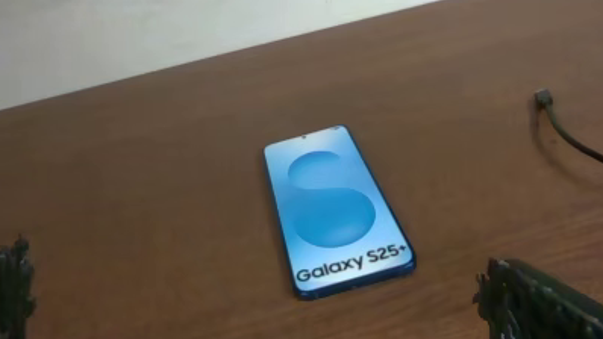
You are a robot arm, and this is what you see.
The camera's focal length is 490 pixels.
### Which way is the phone, left or right of the gripper jaws?
right

### What is the projected distance from the fingertips to the phone along the approach direction? A rough figure will do.
175mm

